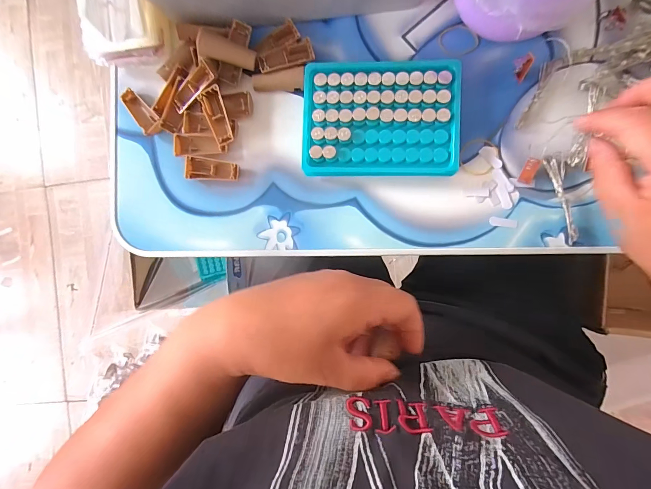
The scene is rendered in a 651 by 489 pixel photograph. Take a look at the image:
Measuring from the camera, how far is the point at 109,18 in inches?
10.66

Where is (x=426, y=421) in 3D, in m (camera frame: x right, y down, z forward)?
(0.056, 0.098, 0.178)

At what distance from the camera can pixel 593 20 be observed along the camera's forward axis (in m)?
0.273

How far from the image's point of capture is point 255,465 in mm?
165

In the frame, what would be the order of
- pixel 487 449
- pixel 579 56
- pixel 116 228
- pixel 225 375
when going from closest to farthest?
pixel 487 449, pixel 225 375, pixel 579 56, pixel 116 228

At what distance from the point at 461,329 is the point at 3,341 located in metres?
1.350

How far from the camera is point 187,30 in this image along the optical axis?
29.4 cm

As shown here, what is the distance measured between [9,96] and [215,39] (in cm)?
110.8

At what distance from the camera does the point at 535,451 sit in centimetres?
15.8

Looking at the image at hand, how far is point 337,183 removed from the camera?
0.977 feet

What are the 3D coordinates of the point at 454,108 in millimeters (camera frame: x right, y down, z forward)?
(108, -114, 269)

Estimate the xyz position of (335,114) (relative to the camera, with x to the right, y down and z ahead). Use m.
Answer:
(0.008, -0.112, 0.277)

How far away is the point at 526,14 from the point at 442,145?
0.098 meters

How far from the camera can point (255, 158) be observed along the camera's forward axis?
30.3cm

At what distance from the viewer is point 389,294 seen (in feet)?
0.659

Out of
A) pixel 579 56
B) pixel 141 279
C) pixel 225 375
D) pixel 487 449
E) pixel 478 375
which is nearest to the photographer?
pixel 487 449

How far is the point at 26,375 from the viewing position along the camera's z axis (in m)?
1.112

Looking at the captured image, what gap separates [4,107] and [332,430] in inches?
52.82

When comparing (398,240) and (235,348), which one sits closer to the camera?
(235,348)

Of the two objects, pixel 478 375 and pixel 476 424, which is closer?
pixel 476 424

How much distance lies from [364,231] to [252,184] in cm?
11.3

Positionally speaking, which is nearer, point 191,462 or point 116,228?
point 191,462

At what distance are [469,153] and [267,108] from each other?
19.0 cm
